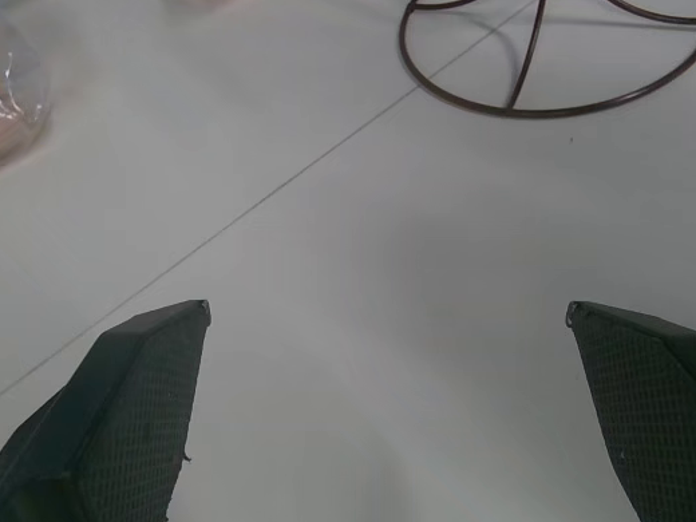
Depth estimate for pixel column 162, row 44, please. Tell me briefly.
From where the picture was taken, pixel column 162, row 44 is about 36 centimetres away.
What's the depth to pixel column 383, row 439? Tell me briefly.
Pixel column 383, row 439 sits 18 centimetres from the camera.
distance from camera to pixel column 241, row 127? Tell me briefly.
From the viewpoint of this photo, pixel column 241, row 127 is 30 centimetres away.
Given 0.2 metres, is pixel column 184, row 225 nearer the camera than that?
No
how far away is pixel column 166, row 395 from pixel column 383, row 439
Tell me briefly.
As the crow flies, pixel column 383, row 439 to pixel column 166, row 395 is 12 centimetres.
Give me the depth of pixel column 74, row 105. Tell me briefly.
Pixel column 74, row 105 sits 35 centimetres from the camera.
